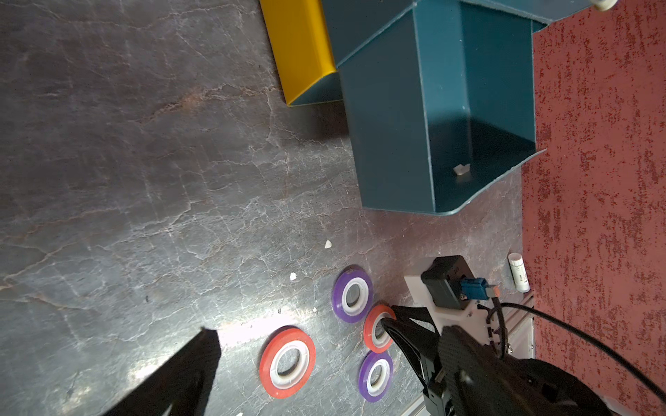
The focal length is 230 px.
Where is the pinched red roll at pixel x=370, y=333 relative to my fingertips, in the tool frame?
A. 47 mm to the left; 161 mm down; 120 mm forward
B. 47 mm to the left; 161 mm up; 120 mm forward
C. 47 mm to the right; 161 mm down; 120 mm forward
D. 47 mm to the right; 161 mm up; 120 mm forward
C
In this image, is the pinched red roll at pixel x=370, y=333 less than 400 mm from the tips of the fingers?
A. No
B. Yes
B
